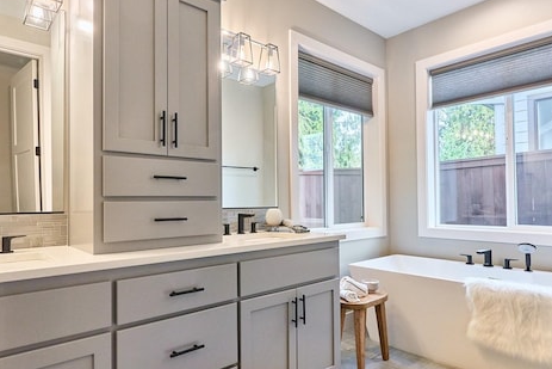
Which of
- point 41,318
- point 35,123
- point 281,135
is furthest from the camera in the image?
point 281,135

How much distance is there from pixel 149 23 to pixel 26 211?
102 centimetres

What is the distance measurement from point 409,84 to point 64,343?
11.4ft

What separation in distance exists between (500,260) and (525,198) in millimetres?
546

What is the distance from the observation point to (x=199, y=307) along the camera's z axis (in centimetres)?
146

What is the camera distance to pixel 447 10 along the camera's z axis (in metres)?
3.25

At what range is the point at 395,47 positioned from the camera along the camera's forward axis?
367 cm

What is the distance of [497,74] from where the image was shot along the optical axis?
3091mm

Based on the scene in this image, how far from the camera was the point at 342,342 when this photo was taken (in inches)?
112

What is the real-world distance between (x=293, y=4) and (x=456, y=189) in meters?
2.19

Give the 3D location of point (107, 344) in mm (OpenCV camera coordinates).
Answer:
(-594, 564, 1185)

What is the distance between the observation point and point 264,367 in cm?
171

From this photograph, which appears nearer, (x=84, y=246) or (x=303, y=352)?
(x=84, y=246)

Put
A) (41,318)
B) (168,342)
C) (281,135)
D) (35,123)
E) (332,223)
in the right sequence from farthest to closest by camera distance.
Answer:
(332,223) > (281,135) > (35,123) > (168,342) > (41,318)

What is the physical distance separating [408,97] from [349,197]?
1112 millimetres

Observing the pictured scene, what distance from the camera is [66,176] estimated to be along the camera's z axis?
65.2 inches

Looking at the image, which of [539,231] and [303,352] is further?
[539,231]

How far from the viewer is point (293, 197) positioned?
2666 mm

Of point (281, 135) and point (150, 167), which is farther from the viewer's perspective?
point (281, 135)

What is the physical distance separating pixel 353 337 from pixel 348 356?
1.43 ft

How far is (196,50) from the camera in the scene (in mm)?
1702

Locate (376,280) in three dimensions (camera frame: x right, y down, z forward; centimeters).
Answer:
(77, 75, 283)

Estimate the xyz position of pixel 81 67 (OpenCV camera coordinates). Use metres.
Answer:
(-0.86, -0.51, 1.50)
